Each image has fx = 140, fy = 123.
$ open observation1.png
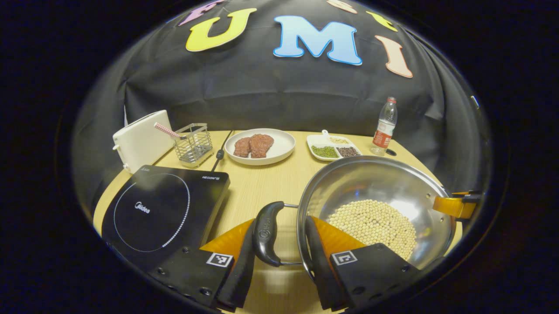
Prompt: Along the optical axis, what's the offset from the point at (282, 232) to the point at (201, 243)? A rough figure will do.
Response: -80 millimetres

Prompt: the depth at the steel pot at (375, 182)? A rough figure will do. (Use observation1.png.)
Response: 220 millimetres

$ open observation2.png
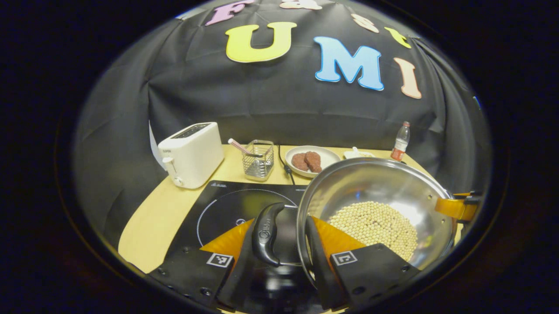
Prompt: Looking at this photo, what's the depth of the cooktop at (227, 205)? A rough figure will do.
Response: 279 millimetres

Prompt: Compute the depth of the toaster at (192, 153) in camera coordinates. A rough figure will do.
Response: 355 millimetres

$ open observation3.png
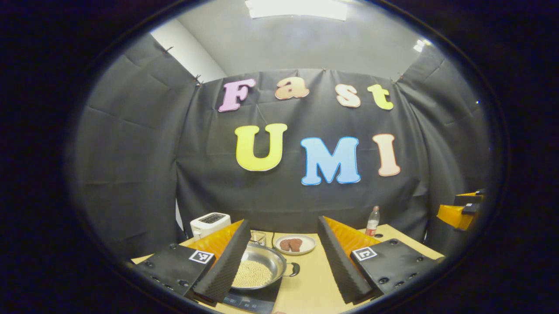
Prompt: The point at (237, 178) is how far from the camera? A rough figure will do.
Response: 884 millimetres

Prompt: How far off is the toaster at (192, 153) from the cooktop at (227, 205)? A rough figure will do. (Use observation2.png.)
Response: 210 millimetres

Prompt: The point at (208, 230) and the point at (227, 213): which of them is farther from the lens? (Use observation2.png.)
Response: The point at (227, 213)

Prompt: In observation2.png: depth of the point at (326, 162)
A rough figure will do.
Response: 553 millimetres

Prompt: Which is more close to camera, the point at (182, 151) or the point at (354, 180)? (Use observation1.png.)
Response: The point at (354, 180)

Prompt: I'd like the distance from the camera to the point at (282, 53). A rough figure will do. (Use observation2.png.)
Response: 453 millimetres

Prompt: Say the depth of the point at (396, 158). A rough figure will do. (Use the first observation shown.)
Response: 406 millimetres

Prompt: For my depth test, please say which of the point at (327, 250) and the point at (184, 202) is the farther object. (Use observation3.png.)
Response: The point at (184, 202)

